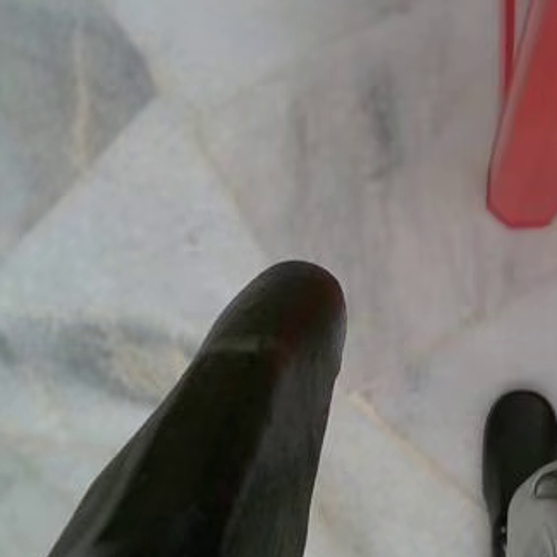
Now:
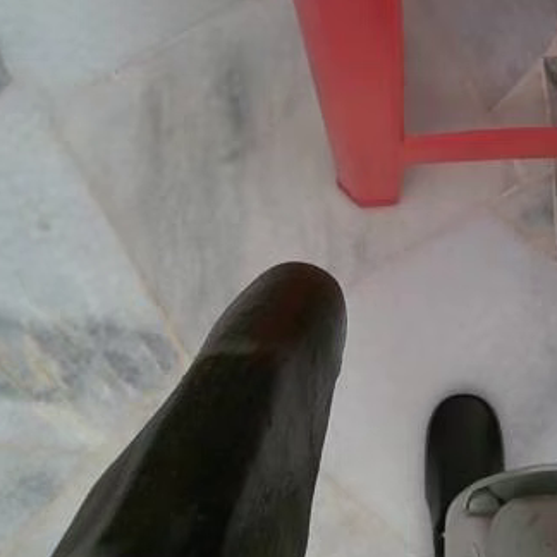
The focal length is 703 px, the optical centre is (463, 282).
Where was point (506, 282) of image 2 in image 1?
out of view
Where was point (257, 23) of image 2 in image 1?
[402, 37]
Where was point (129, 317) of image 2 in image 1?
hidden
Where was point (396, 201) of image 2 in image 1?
[546, 224]
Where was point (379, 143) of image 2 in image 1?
out of view
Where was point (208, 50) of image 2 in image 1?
[354, 65]
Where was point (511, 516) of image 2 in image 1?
moved
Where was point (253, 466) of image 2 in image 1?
on the gripper
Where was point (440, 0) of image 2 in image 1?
out of view
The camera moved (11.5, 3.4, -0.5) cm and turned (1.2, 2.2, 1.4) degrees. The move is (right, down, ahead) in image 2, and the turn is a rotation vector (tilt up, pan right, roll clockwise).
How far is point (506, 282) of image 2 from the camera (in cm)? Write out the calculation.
Same point in image 1: out of view, so can't triangulate
Depth by eye ~ 66.1 cm
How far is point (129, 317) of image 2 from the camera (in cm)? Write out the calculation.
Same point in image 1: hidden, so can't triangulate
Depth by eye ~ 66.4 cm
